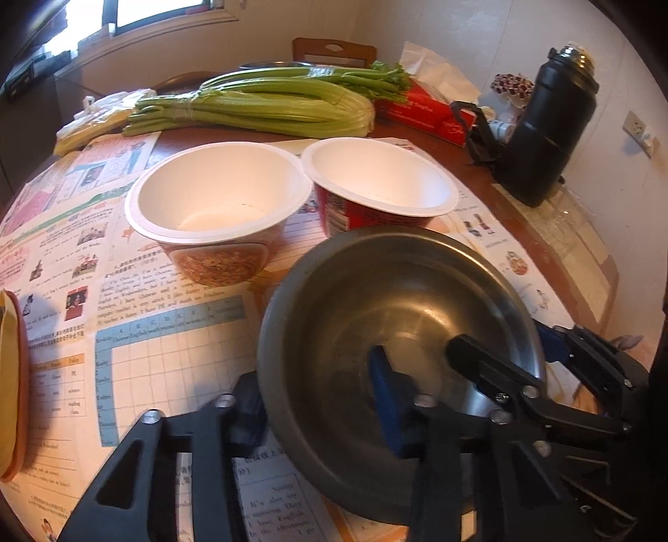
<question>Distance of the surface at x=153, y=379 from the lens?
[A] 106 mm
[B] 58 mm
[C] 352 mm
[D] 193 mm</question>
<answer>A</answer>
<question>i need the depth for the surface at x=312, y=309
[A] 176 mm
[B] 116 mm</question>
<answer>B</answer>
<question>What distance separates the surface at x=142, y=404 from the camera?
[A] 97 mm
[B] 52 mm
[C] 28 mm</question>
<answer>A</answer>
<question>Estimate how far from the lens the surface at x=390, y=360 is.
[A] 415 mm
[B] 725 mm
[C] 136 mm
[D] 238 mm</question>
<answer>C</answer>
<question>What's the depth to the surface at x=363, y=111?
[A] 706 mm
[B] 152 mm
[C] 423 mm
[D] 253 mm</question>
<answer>D</answer>
